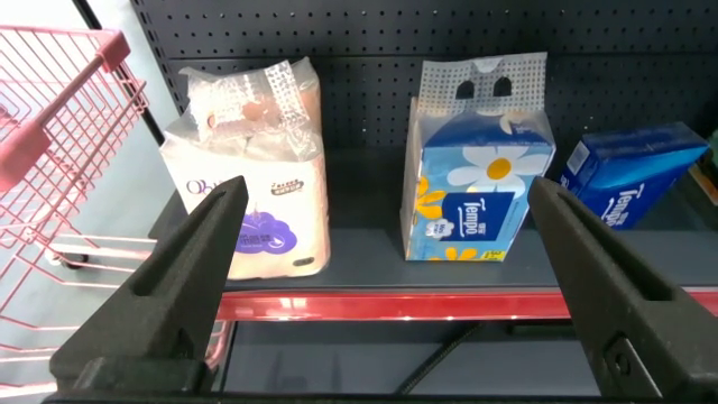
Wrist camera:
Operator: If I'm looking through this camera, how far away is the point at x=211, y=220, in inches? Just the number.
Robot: 4.1
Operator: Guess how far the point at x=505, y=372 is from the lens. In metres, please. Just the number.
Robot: 0.769
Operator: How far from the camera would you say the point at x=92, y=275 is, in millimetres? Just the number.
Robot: 960
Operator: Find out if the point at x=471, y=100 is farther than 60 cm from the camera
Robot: No
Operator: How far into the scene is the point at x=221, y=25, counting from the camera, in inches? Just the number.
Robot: 20.1
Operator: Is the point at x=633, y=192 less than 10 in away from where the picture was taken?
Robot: No
